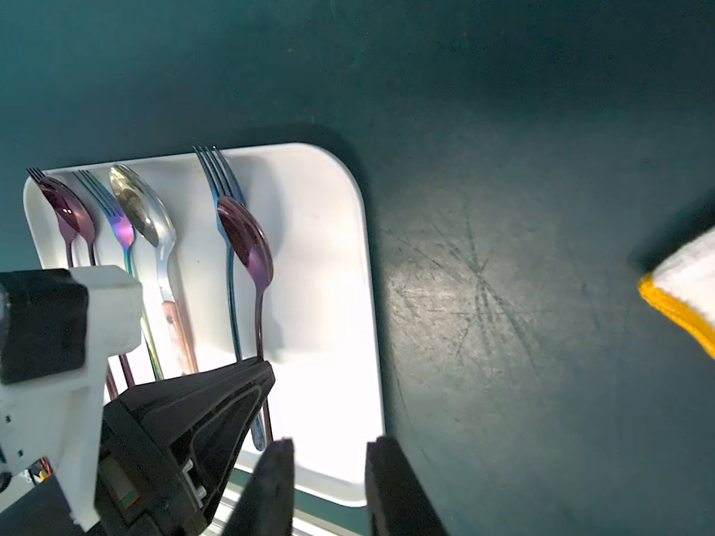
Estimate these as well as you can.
The forward offset of the spoon at (142, 207) from the gripper's fingertips along the gripper's axis is 0.182 metres.
For a straight-on approach to the tray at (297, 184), shift the end effector 0.019 metres to the left and 0.022 metres up.
To line up with the spoon at (142, 207), the gripper must shift left.
The camera is separated from the fork at (215, 168) by 0.232 metres.
